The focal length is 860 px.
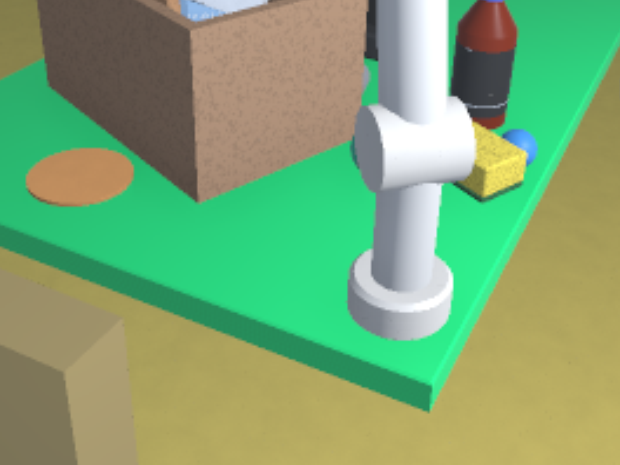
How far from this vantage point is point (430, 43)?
0.549m

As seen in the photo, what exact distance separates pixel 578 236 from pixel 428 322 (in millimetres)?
1517

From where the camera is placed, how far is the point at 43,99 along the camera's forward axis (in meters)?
0.952

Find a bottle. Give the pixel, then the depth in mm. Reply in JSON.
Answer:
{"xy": [484, 55], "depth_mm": 866}

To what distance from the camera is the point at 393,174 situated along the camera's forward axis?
0.571 metres

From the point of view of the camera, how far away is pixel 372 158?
586 millimetres

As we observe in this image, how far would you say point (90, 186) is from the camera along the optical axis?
80.9 centimetres

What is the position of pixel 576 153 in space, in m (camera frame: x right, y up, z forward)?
(0.745, 0.217, 2.369)

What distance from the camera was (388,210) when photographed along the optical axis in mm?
611

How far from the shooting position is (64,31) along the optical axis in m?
0.892

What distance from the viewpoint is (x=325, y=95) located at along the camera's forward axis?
32.96 inches

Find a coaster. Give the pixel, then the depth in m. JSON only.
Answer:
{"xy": [81, 177], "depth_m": 0.821}

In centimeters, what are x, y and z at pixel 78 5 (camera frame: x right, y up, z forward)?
(-22.7, 22.3, 84.3)
